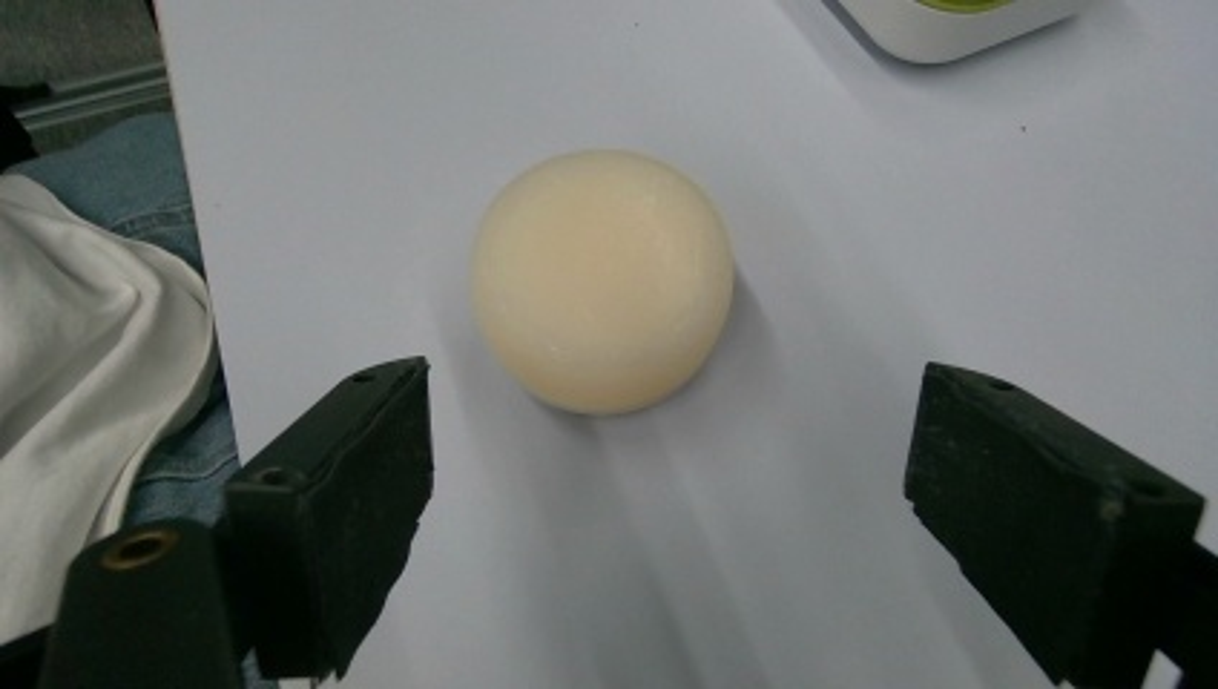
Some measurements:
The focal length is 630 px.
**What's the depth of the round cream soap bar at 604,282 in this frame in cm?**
14.1cm

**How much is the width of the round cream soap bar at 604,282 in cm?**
6.3cm

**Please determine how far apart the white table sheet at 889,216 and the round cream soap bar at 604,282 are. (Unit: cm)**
10.4cm

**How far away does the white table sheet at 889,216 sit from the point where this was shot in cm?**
19.1cm

